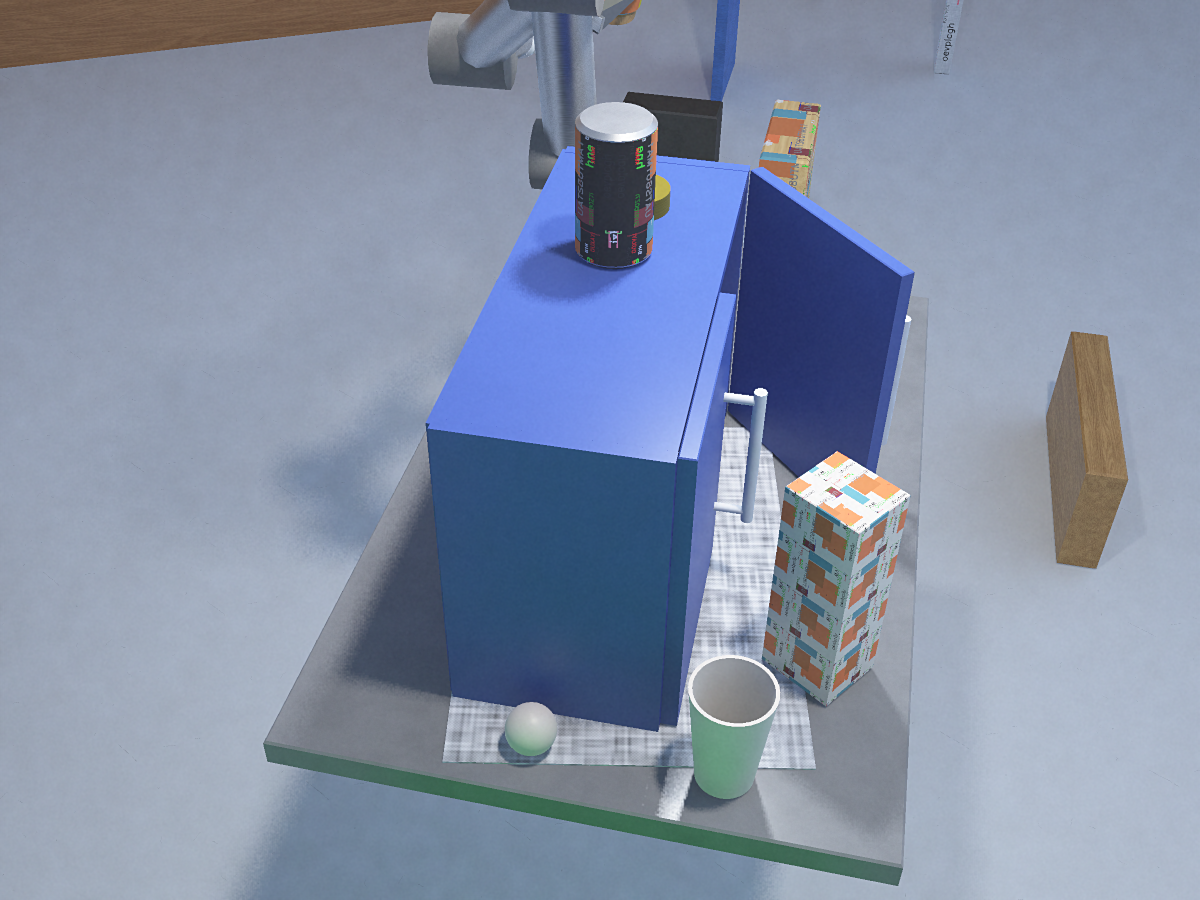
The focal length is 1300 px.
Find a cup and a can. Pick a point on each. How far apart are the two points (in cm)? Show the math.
Cup: at (730, 701), depth ≈ 102.9 cm
Can: at (615, 184), depth ≈ 102.9 cm
Difference in the image plane ≈ 42.1 cm
Depth difference = 102.9 − 102.9 = 0.0 cm
Straight-line distance = √(difference in the image plane² + depth difference²) = √(42.1² + 0.0²) = 42.1 cm
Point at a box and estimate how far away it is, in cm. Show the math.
Pixel: (832, 575)
Edges: (774, 566), (889, 591)
Size in pixels = √((889 − 774)² + (591 − 566)²) = 118 px
Actual size ≈ 9.6 cm
Distance from the camera = focal length × actual size / size in pixels = 1300 × 9.6 / 118 = 105.8 cm
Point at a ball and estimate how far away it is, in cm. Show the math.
Pixel: (530, 729)
Edges: (531, 702), (531, 755)
Size in pixels = 755 − 702 = 53 px
Actual size ≈ 4.1 cm
Distance from the camera = focal length × actual size / size in pixels = 1300 × 4.1 / 53 = 100.6 cm
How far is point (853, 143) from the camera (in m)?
3.726
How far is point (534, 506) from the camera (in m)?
0.942
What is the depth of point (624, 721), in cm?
107.6
